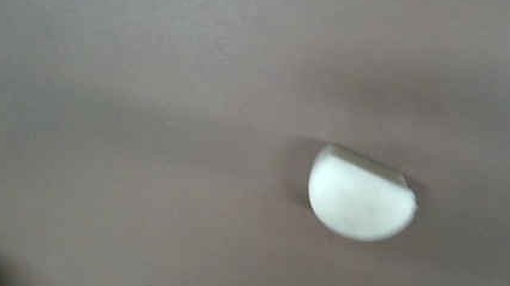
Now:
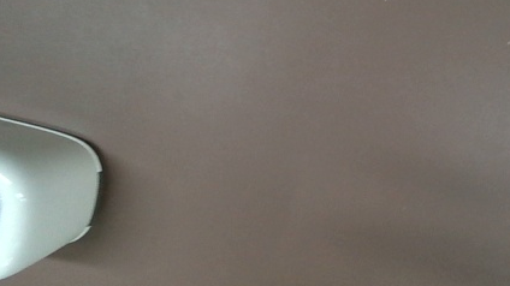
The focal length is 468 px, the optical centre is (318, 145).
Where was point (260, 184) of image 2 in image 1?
out of view
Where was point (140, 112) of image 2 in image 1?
[42, 182]
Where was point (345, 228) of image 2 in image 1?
out of view
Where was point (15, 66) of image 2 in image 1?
out of view
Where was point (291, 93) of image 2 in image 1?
[323, 151]
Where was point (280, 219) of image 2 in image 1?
out of view
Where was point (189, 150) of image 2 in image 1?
[136, 250]
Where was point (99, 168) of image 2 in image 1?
out of view
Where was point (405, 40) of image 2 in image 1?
out of view
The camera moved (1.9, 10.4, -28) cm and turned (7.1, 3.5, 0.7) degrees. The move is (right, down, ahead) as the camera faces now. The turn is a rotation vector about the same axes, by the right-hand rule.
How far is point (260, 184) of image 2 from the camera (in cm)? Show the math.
In image 1: out of view, so can't triangulate
Estimated depth ≈ 58.2 cm
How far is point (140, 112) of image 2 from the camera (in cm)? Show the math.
In image 1: (42, 182)
Lens distortion: small
Without the rotation = (42, 182) rotated by (-7.1, -3.5, -0.7) degrees = (-3, 248)
Disparity in x = -3 − 140 = -143 px
Pixels from centre = -3 − 318 = -321 px
Depth = (focal length × move right − pixels from centre × move ahead) ÷ disparity = (468 × 1.9 − (-321) × (-28)) ÷ (-143) = (889.2 − 8988) ÷ (-143) = -8098.8 ÷ (-143) = 56.6 cm
